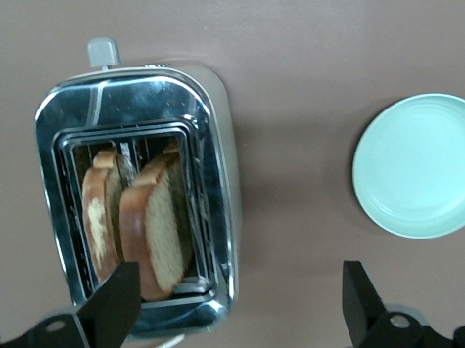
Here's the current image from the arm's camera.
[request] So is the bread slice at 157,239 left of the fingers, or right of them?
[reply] Left.
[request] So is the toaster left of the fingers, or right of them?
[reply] Left.
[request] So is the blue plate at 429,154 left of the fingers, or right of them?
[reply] Right.
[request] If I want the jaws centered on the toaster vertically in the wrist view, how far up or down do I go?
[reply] Up by 6.5 centimetres.
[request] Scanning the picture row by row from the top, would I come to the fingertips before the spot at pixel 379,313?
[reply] Yes.
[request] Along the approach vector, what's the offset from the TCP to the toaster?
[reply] ~14.6 centimetres.
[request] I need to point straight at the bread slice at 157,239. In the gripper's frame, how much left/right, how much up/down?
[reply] Left by 7.4 centimetres / down by 3.5 centimetres.
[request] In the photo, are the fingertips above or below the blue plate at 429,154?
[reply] Below.
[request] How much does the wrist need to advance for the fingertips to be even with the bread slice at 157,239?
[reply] ~12.7 centimetres.
